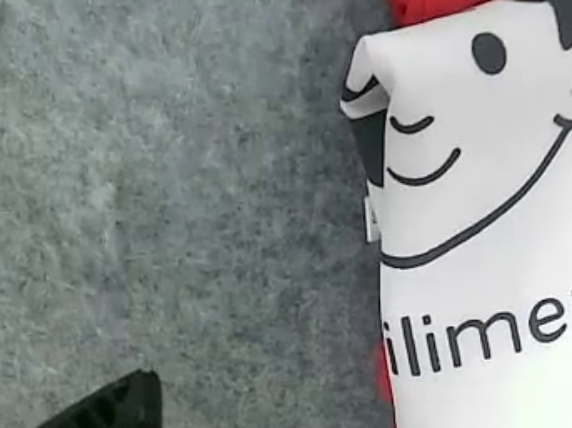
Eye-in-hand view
Q: Distance of point x=361, y=34 from the lens? (in centimeters) A rough figure will do. Number only.
A: 24
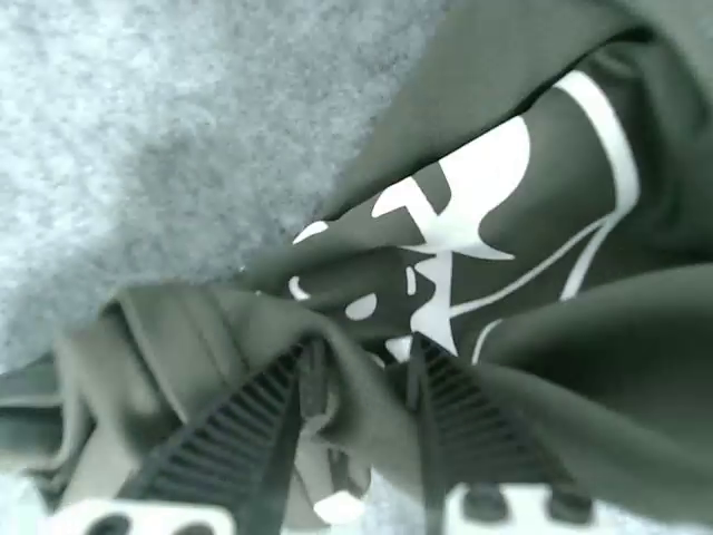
Q: Distance of point x=398, y=57 from the lens? (in centimeters) A rough figure will do. Number only.
A: 14
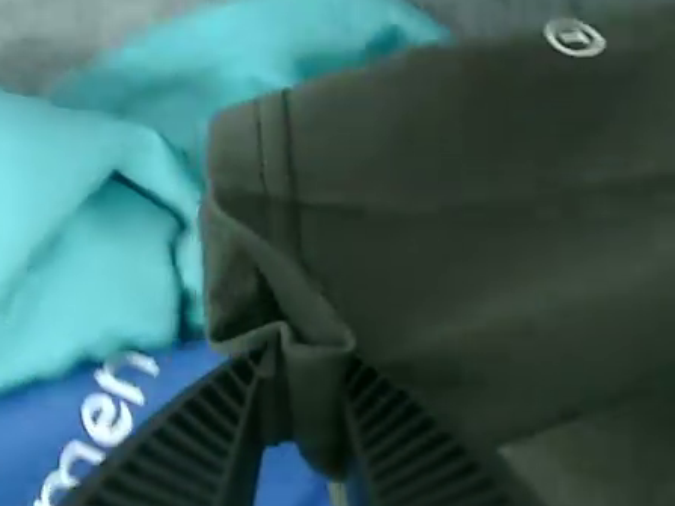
Q: Distance of point x=441, y=502 from the lens? (in centimeters) A rough figure will do. Number only.
A: 9
